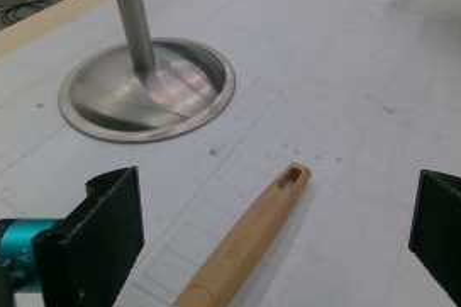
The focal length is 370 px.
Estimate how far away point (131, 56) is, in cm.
29.9
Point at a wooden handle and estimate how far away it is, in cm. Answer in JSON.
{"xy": [217, 282], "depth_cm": 17.7}
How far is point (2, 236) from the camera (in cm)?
7.4
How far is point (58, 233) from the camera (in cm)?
6.8
